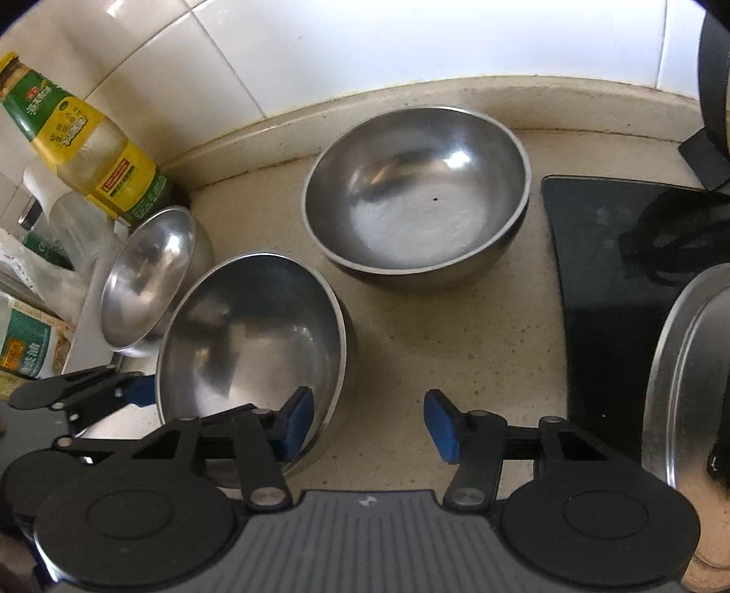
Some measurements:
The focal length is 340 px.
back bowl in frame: Y
